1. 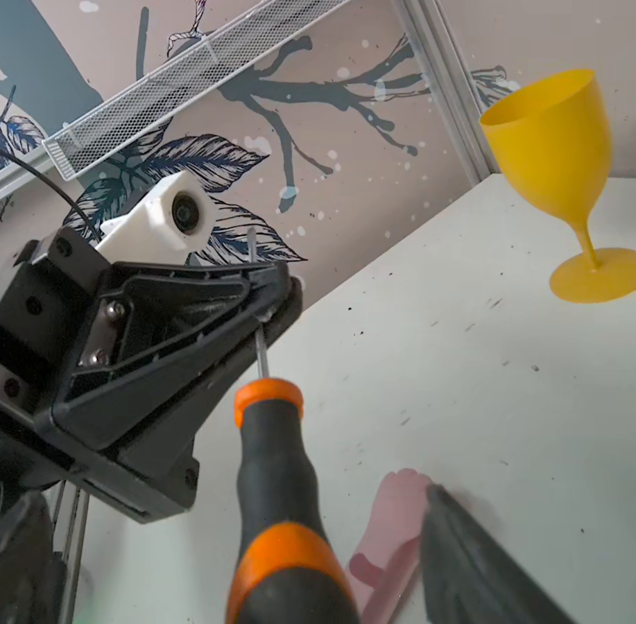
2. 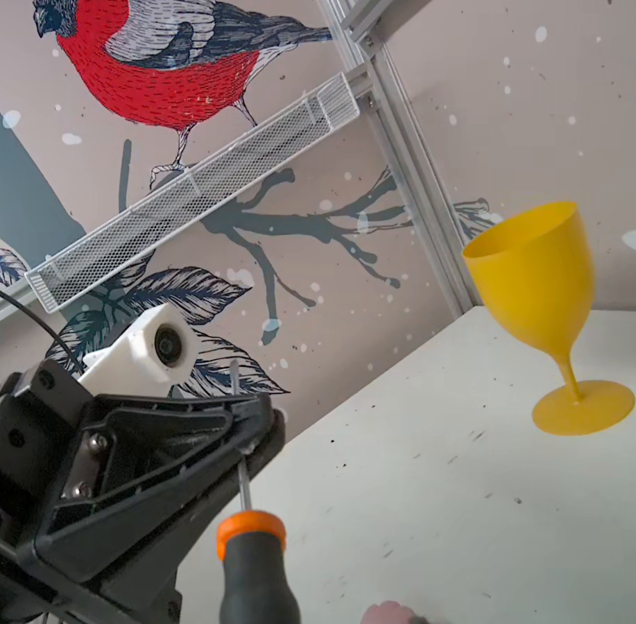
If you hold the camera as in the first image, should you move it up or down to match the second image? up
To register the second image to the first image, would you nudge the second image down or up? up
